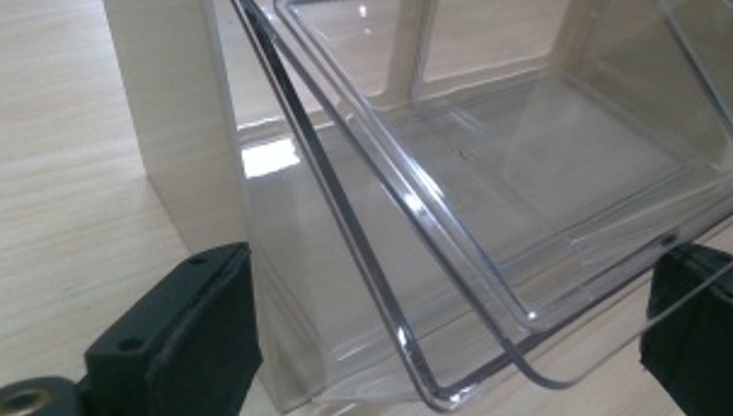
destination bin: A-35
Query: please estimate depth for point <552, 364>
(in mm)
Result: 182
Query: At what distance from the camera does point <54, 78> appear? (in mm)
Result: 273
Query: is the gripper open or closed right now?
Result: it's open
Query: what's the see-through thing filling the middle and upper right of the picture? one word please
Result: container
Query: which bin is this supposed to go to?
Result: it should go to bin A-35.
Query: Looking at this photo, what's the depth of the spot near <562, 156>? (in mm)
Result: 271
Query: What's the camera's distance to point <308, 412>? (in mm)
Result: 161
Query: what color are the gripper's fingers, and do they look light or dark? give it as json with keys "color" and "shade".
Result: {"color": "black", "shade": "dark"}
